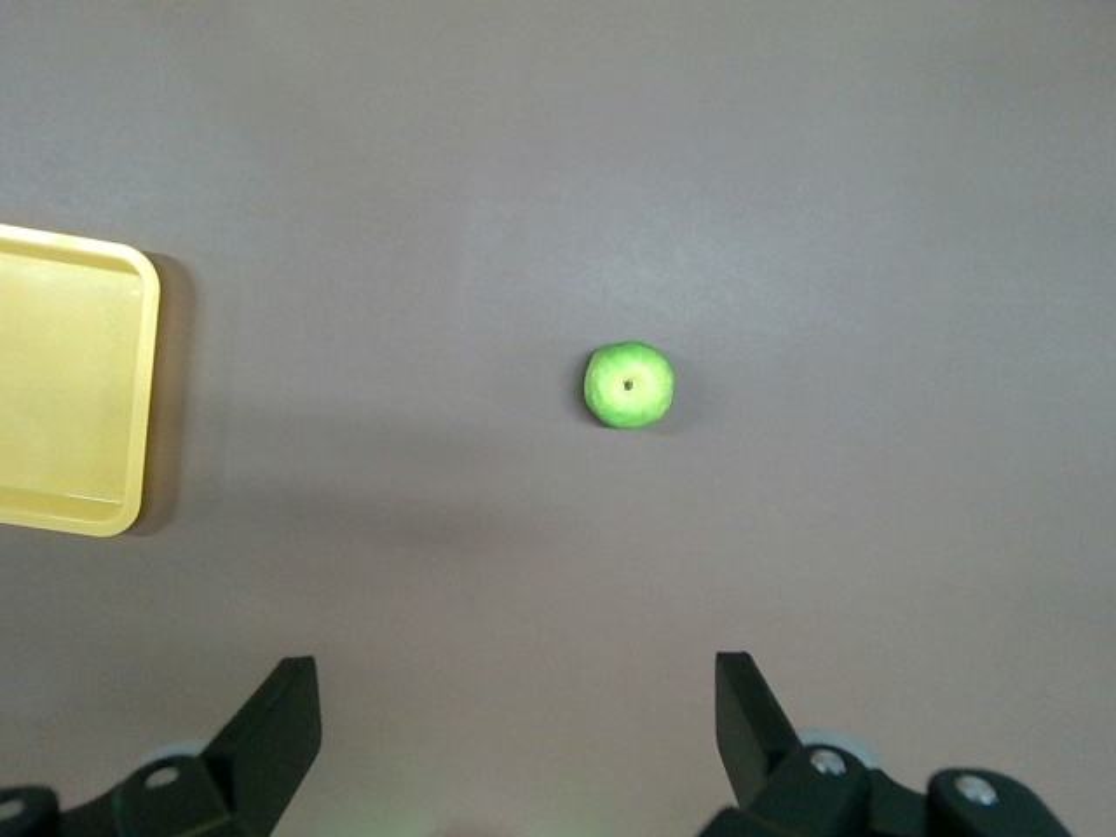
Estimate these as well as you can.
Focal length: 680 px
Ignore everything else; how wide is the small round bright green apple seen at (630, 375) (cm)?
About 7.5 cm across.
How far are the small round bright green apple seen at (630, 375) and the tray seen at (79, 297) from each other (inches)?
They're about 19.8 in apart.
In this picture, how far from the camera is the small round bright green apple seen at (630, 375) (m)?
About 0.563 m.
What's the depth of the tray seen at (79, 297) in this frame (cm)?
Roughly 60.6 cm from the viewpoint.
